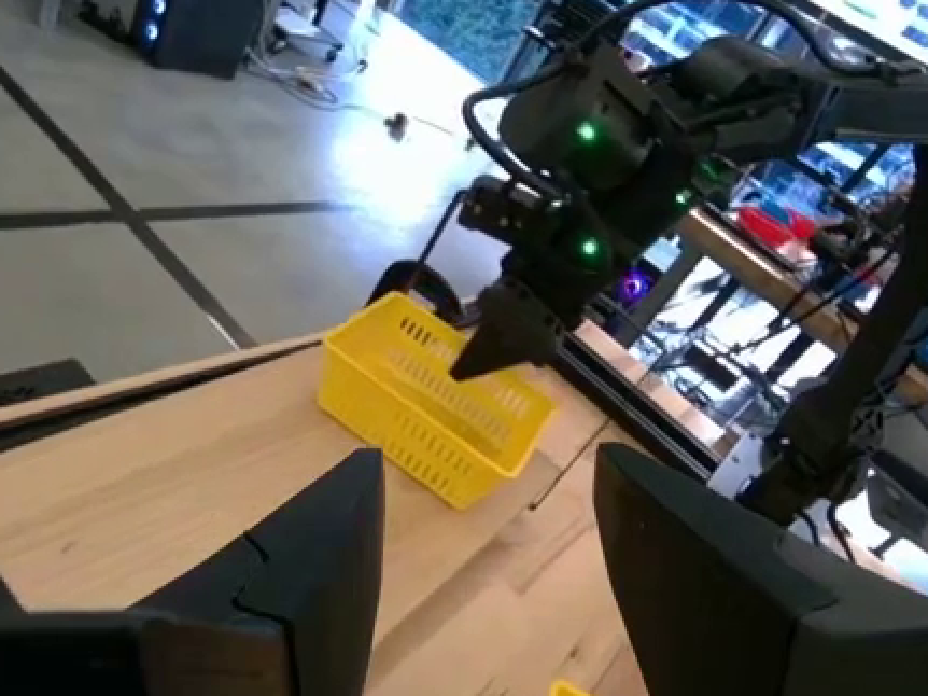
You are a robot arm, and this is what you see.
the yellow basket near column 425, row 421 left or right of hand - Left
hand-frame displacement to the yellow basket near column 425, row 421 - Left: 0.011 m, down: 0.144 m and forward: 0.327 m
